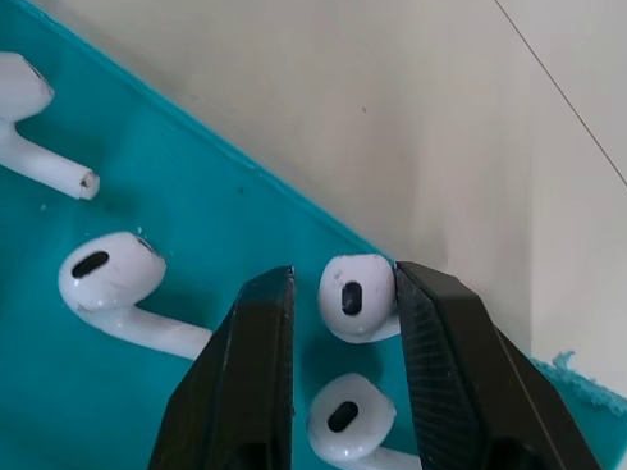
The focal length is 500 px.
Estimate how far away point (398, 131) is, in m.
0.119
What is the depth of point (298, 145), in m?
0.113
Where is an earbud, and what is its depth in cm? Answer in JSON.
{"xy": [113, 270], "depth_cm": 8.6}
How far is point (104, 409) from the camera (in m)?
0.098
